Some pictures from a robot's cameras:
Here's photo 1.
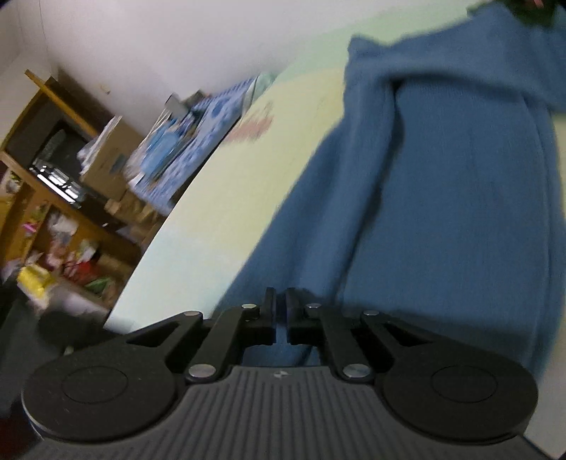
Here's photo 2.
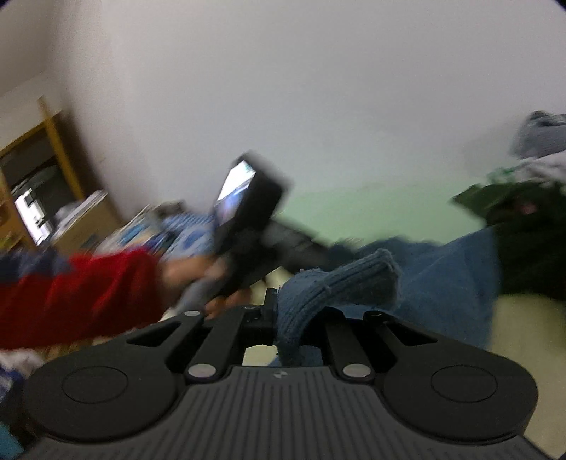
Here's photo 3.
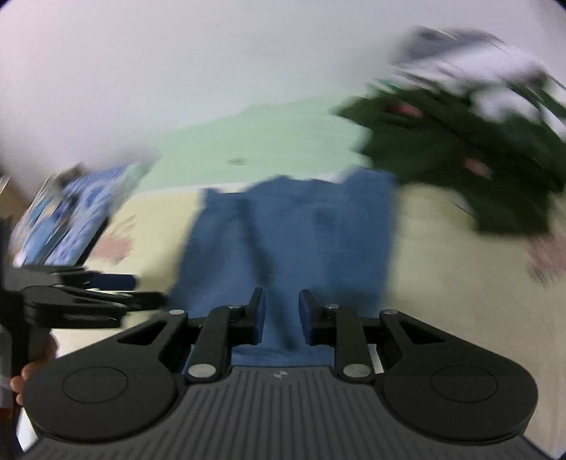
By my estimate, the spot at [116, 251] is 338 millimetres from the camera.
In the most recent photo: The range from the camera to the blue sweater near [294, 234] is 241 millimetres.
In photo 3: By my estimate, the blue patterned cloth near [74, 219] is 501 millimetres from the camera.
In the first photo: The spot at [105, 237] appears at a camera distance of 2133 millimetres.
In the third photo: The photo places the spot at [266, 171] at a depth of 351 millimetres.
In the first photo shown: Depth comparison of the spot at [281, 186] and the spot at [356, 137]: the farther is the spot at [281, 186].
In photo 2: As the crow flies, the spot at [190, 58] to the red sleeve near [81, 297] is 643 millimetres.
